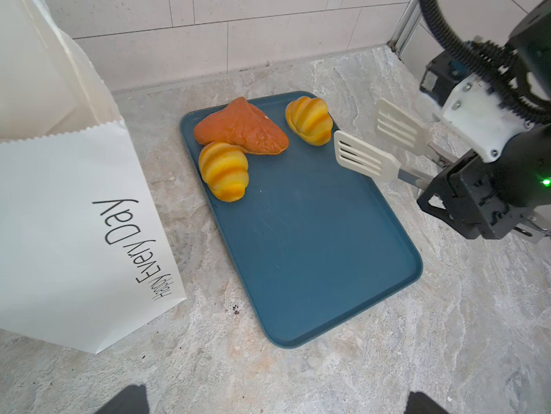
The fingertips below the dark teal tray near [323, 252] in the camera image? Yes.
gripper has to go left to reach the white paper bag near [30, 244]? Yes.
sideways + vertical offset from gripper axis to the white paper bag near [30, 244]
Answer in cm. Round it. Left: 12 cm, up: 2 cm.
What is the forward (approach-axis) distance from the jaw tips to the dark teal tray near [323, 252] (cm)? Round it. 30 cm.
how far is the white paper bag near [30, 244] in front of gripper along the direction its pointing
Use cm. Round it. 6 cm.
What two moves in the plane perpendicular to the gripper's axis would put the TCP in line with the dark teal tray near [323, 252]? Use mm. Right: 71 mm, down: 119 mm.
